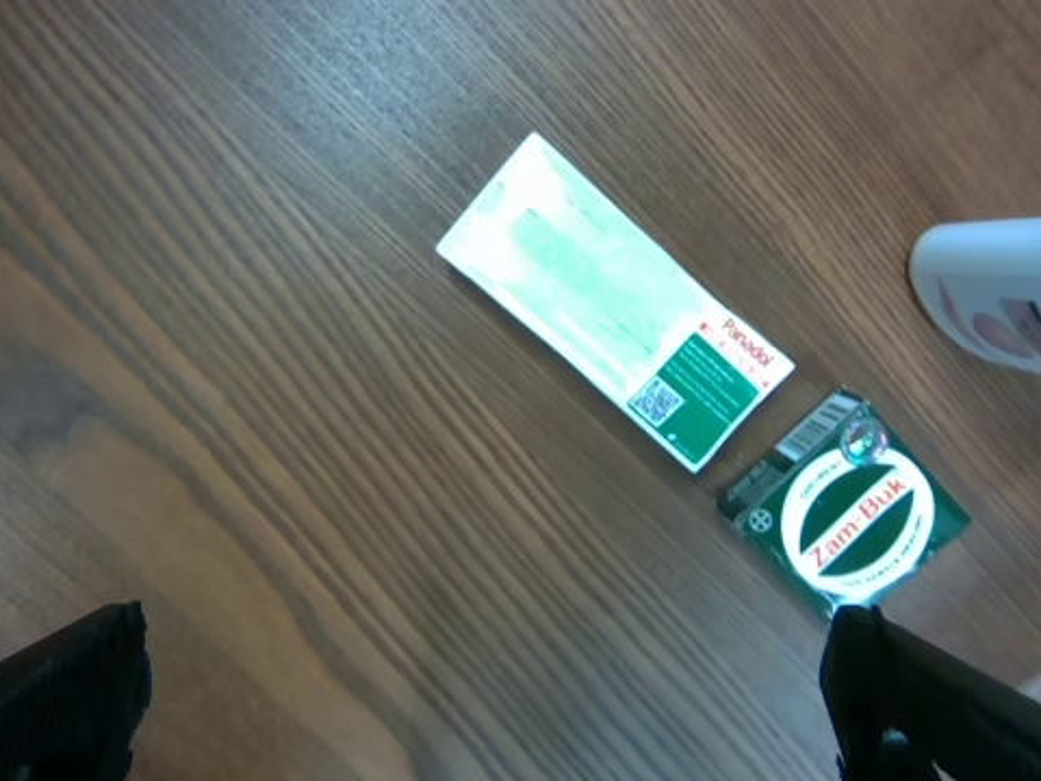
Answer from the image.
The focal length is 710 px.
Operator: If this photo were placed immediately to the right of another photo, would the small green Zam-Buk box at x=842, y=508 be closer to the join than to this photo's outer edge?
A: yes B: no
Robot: B
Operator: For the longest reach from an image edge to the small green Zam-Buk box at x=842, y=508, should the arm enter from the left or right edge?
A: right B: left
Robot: B
